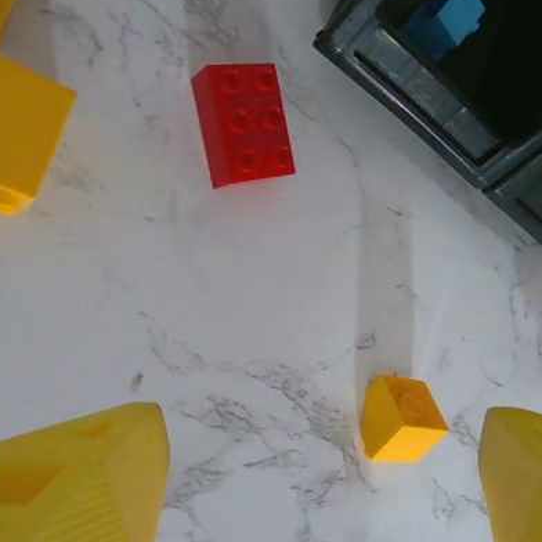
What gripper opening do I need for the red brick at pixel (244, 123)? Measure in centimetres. 3.5 centimetres
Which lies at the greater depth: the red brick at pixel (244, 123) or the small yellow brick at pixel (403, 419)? The small yellow brick
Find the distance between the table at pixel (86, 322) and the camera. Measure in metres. 0.206 metres
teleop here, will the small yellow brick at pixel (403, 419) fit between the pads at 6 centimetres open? Yes
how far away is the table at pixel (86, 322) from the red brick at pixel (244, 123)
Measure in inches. 3.9 inches
